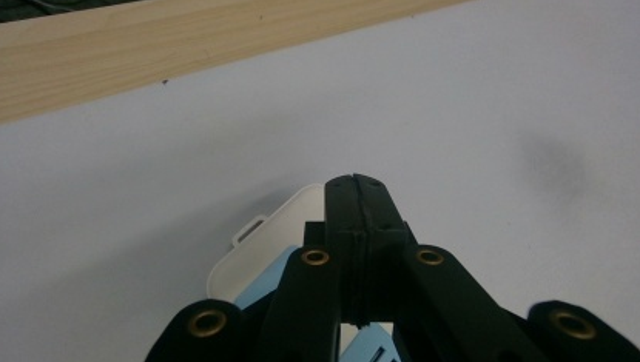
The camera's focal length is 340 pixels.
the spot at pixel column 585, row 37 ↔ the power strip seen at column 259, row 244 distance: 36.2 centimeters
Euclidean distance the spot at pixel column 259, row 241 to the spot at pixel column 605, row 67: 34.6 centimeters
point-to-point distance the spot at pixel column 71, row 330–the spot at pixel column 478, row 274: 19.2 centimeters
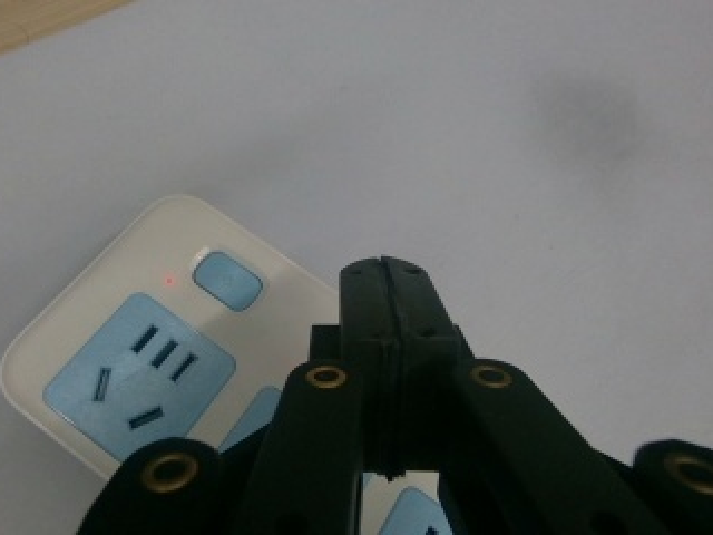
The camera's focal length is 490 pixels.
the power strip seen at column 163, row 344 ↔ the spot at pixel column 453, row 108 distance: 15.2 centimeters
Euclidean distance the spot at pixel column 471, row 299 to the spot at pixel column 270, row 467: 12.9 centimeters
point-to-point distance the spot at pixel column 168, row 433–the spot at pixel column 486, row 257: 12.3 centimeters
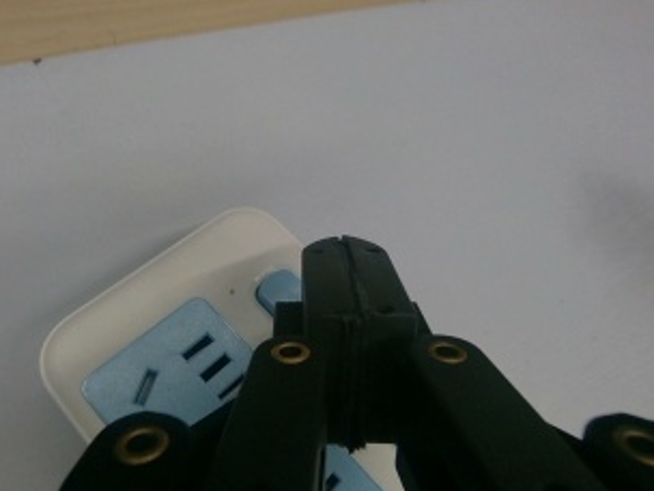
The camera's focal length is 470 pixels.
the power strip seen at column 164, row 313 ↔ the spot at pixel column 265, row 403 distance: 5.7 centimeters
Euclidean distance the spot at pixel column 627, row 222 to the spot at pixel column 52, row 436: 23.4 centimeters
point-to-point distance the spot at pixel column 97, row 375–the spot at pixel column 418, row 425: 6.9 centimeters
